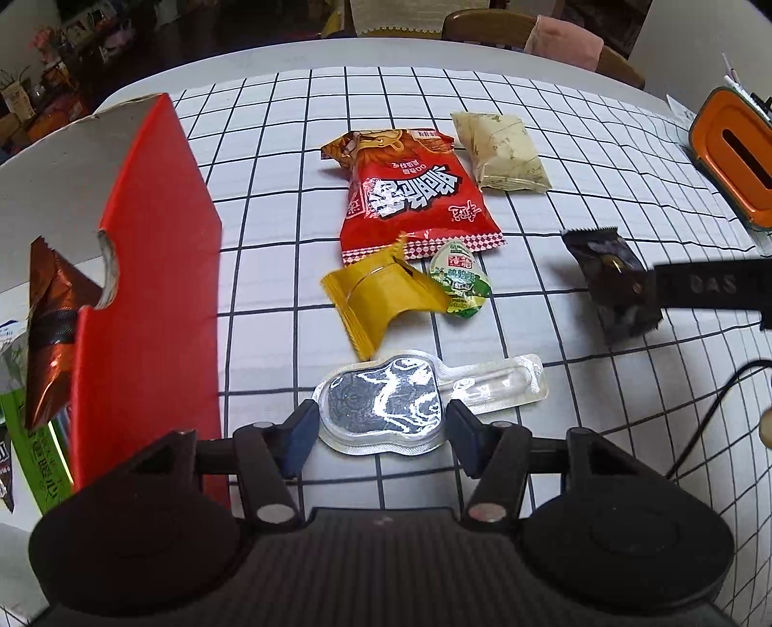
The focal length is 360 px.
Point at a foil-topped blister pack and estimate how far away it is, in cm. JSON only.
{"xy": [381, 405], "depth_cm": 16.7}
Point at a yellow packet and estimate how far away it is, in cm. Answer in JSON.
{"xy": [381, 286], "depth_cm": 18.7}
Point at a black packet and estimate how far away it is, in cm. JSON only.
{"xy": [604, 255], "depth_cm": 18.0}
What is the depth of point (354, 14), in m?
1.28
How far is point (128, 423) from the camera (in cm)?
8.8
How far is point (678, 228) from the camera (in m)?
0.27
